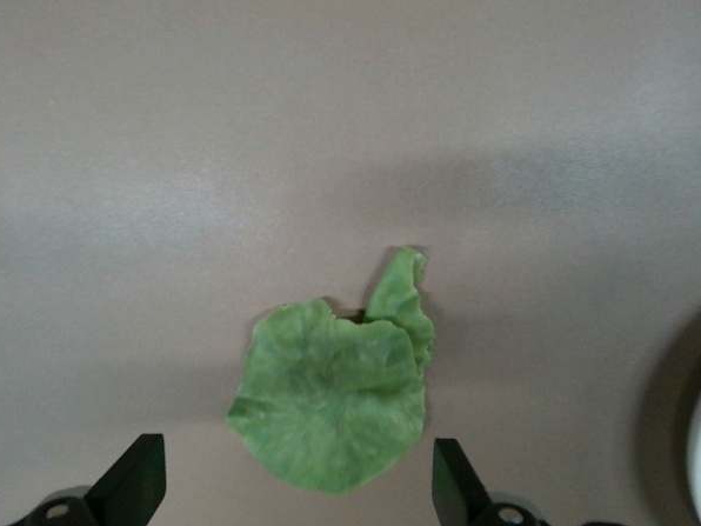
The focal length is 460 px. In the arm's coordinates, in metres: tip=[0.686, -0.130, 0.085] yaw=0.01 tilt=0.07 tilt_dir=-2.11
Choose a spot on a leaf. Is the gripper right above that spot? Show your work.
Leaf: at (328, 406)
Where the gripper would land: (315, 380)
Offset right in the image ≈ 0.008 m
Offset up in the image ≈ -0.016 m
Image right, in the arm's axes = (cos(yaw), sin(yaw)) = (cos(0.01), sin(0.01)) = (1.000, 0.010)
Image up, in the arm's axes = (-sin(yaw), cos(yaw)) = (-0.010, 1.000)
Move = offset right × image right + offset up × image up = 0.008 × (1.000, 0.010) + (-0.016) × (-0.010, 1.000) = (0.008, -0.016) m
Target = tip + move = (0.686, -0.130) + (0.008, -0.016) = (0.694, -0.146) m
Distance to move = √(0.008² + (-0.016)²) = 0.018 m
Lined up (within 0.02 m)? 0.018 < 0.02, so yes
